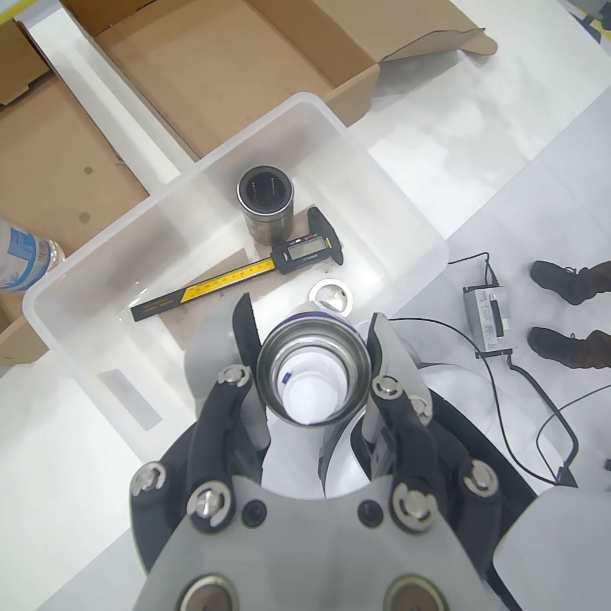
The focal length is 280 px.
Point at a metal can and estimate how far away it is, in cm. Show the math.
Location: (264, 187)
Opposite edges: (257, 167), (281, 241)
Size in the image = √((281 − 257)² + (241 − 167)²) = 78 px
Physical size ≈ 7.6 cm
Distance = focal length × physical size / size in the image = 280 × 7.6 / 78 = 27.3 cm
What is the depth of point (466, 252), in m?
1.145
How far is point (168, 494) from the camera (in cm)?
6.9
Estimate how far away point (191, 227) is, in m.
0.275
